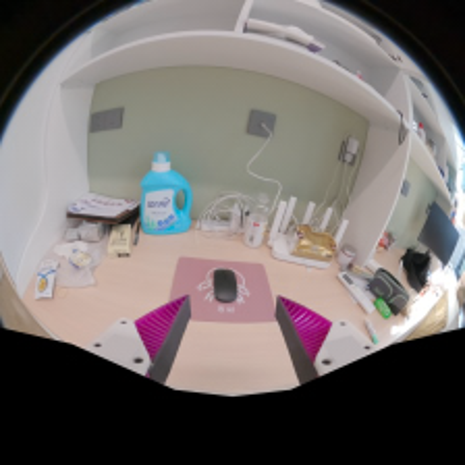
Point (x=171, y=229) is 2 cm above the table.
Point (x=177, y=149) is 27 cm above the table.
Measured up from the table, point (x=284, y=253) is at 3 cm.
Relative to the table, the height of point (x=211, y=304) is 0 cm.
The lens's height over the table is 37 cm.
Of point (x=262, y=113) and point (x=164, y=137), point (x=262, y=113) is higher.
